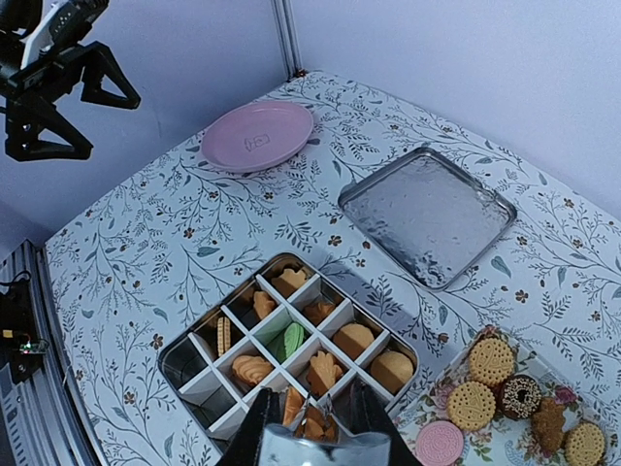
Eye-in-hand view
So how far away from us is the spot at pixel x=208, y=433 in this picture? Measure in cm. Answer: 23.4 centimeters
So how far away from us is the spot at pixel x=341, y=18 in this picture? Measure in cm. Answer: 56.2 centimeters
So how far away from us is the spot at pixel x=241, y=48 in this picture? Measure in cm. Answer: 64.0 centimeters
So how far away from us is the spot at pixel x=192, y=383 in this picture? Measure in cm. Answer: 26.2 centimeters
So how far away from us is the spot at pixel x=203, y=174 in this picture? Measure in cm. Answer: 52.8 centimeters
